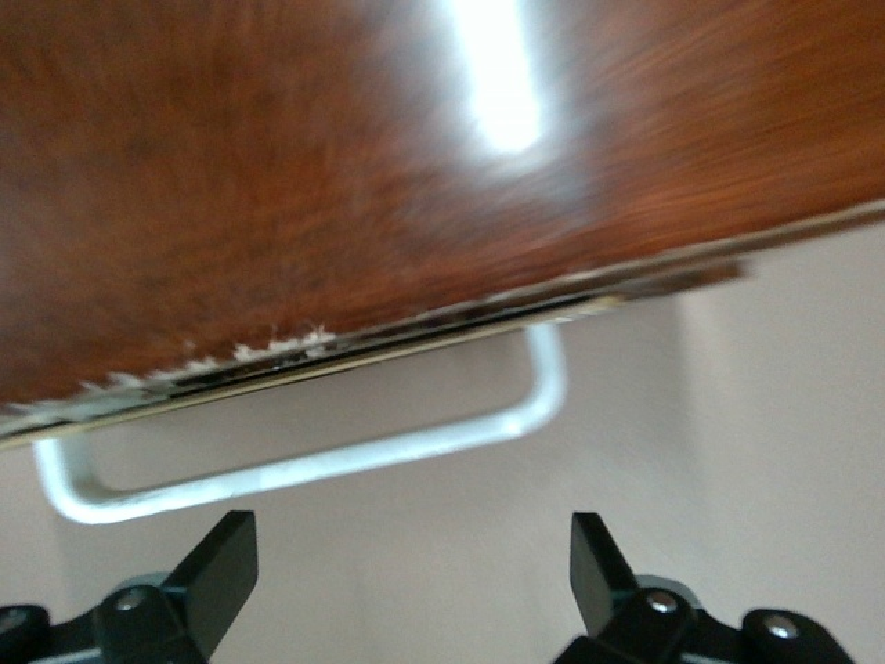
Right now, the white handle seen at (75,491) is 0.108 meters from the gripper tips.
